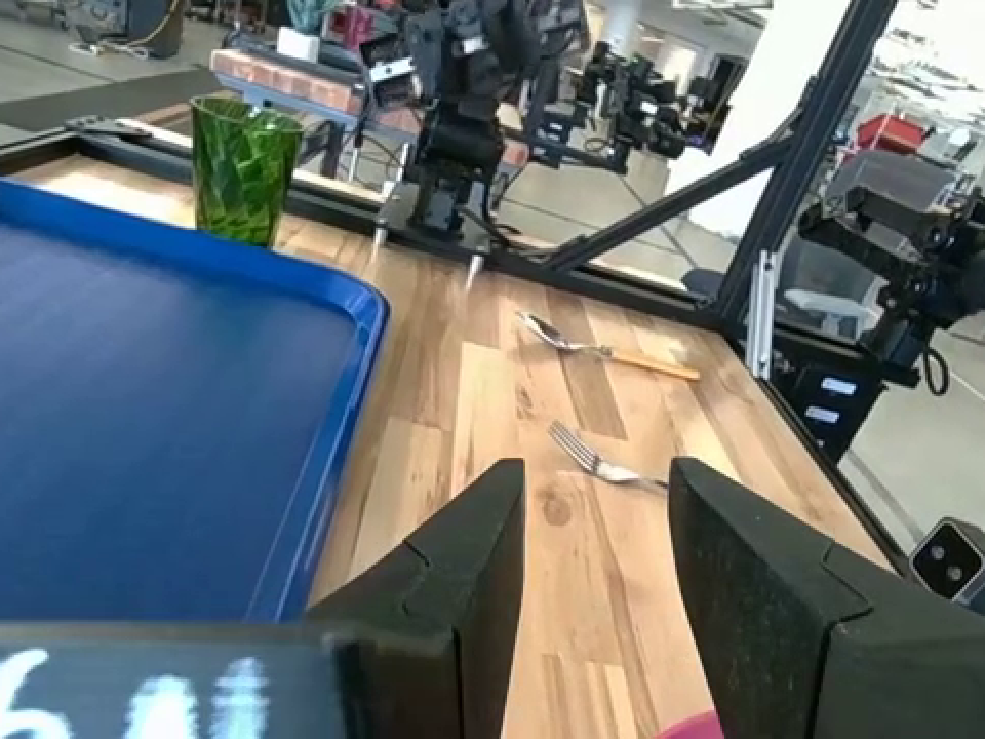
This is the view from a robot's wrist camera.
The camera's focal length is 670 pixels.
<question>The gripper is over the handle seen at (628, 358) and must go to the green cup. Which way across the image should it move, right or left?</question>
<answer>left</answer>
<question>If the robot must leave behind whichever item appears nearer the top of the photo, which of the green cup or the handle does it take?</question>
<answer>the handle</answer>
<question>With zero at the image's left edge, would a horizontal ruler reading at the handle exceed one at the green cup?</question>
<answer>yes</answer>
